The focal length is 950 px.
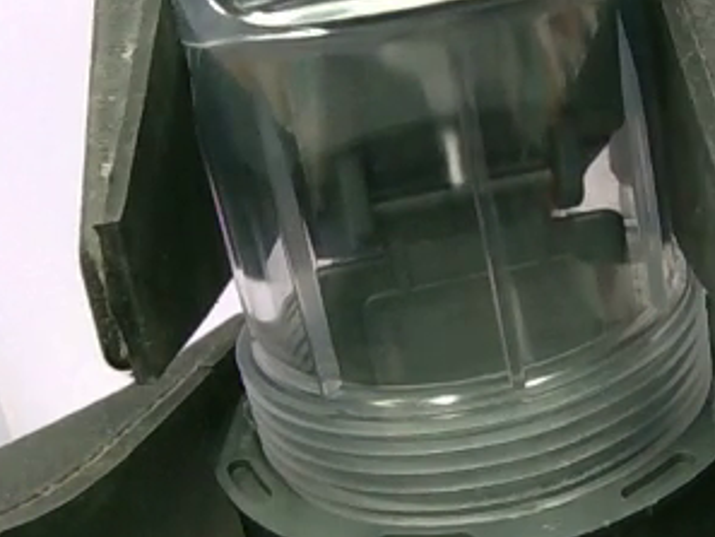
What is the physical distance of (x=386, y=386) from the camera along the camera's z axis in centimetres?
9.9

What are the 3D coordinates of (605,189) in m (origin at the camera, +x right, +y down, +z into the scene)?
(0.026, -0.008, 0.095)

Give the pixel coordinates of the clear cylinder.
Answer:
(439, 215)

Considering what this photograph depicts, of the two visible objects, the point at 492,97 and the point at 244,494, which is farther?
the point at 244,494

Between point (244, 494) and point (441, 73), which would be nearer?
point (441, 73)

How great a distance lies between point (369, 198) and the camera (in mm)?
94

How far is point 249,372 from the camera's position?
111 millimetres

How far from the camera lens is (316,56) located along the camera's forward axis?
0.293ft

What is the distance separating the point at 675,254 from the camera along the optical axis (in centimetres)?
10.2

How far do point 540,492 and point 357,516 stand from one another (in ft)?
0.065

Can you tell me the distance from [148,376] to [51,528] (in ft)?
0.053

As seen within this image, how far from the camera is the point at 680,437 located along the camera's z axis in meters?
0.104

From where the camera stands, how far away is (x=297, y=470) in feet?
0.353

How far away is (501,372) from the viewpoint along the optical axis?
0.096 metres

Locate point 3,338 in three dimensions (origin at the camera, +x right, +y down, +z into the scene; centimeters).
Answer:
(-35.7, 7.0, 105.0)

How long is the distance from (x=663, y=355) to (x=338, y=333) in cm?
3.6

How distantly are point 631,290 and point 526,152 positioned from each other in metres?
0.021
